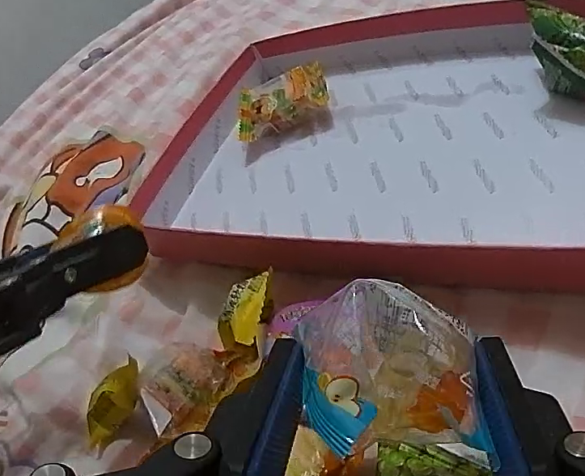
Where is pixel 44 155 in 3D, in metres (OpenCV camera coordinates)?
(-0.264, -0.081, 0.472)

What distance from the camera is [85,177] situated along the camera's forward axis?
15.13 inches

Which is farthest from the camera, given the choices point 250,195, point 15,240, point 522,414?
point 15,240

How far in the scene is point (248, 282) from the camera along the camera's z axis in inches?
8.08

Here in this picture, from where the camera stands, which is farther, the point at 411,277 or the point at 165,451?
the point at 411,277

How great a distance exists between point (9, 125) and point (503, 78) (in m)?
0.568

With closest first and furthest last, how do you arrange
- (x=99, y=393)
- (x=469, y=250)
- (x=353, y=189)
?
(x=469, y=250), (x=99, y=393), (x=353, y=189)

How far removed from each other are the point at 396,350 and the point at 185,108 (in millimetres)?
291

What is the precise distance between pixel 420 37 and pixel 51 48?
1.687 meters

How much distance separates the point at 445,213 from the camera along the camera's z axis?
20.6cm

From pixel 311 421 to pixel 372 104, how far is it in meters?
0.215

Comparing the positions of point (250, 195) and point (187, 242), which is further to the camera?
point (250, 195)

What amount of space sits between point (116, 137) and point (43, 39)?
4.839 ft

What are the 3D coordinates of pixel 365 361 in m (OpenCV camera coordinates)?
(0.015, 0.027, 0.105)

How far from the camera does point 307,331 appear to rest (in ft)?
0.383

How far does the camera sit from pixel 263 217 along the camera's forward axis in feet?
0.857

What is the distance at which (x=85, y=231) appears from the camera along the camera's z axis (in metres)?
0.189

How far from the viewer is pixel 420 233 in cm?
20.6

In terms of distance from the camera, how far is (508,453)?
75 mm

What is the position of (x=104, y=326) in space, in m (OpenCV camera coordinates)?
(-0.112, 0.051, 0.275)

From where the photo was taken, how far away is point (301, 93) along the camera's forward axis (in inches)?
11.06

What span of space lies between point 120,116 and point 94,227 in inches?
10.53

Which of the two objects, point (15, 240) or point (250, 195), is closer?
point (250, 195)
